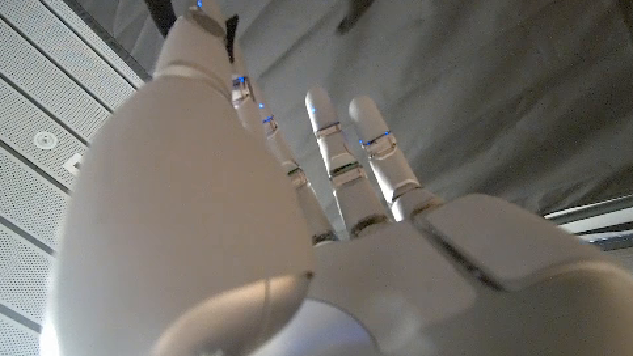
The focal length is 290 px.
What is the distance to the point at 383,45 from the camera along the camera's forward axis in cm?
53.1

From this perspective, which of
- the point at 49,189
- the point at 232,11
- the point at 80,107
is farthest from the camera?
the point at 80,107

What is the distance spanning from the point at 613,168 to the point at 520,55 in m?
0.252

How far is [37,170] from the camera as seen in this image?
90.8 centimetres

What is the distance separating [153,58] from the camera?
658 millimetres

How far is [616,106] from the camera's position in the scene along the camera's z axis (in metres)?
0.515

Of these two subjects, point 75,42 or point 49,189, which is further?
point 75,42

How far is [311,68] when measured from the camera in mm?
583

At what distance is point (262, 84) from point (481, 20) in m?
0.399

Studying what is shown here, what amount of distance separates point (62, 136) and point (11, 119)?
0.153 meters

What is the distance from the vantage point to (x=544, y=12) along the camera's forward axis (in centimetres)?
46.4

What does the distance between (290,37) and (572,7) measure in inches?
16.46

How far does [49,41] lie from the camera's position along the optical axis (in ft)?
3.470

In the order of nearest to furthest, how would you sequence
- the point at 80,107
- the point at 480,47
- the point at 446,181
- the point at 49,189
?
the point at 480,47
the point at 446,181
the point at 49,189
the point at 80,107

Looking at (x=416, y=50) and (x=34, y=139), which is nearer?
(x=416, y=50)

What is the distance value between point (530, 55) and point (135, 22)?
0.764 meters

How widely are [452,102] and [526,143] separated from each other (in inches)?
5.69

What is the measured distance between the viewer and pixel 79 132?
1.041 m

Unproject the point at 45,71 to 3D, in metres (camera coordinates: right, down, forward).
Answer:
(-1.075, -0.389, 1.016)

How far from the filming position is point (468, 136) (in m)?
0.590

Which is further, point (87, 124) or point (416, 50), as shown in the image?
point (87, 124)

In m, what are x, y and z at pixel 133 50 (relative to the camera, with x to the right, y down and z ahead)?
(-0.452, -0.288, 0.658)

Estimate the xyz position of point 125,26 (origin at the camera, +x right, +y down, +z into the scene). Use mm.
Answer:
(-450, -326, 625)
